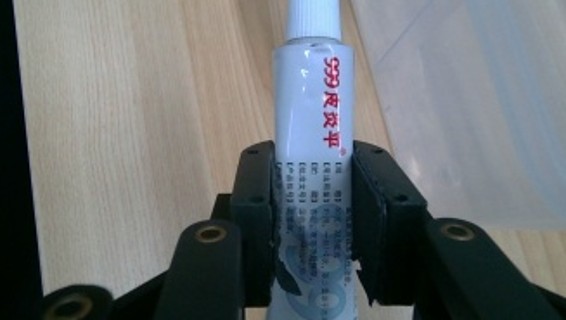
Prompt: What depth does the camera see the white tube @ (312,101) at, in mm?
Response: Its depth is about 78 mm.

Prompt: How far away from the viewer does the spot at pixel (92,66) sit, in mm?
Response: Somewhere near 190 mm.

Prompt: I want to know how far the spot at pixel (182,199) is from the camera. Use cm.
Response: Depth: 18.3 cm.

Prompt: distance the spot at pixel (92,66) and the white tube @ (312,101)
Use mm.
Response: approx 157 mm

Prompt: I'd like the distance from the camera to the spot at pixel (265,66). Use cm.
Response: About 20.0 cm.

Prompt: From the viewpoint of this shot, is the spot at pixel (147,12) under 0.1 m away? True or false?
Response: false

